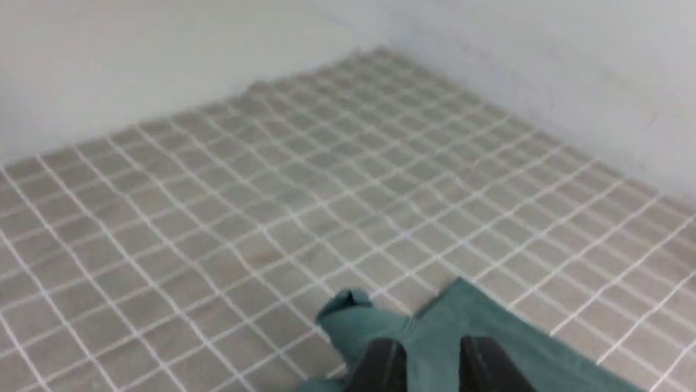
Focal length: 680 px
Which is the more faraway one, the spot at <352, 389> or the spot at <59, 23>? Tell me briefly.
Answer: My answer is the spot at <59, 23>.
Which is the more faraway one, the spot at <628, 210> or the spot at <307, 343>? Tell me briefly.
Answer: My answer is the spot at <628, 210>.
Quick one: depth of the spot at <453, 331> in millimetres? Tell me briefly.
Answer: Roughly 605mm from the viewpoint.
